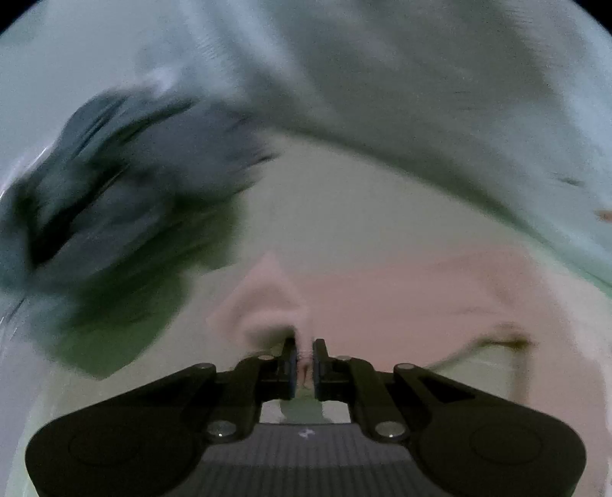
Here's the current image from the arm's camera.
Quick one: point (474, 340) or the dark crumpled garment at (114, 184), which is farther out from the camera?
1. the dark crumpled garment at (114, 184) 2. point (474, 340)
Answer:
2
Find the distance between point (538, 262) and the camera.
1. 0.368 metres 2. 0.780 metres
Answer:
1
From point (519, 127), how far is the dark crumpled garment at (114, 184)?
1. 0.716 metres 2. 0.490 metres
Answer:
2
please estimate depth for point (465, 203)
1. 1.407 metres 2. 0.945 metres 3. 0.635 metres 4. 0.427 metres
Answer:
4
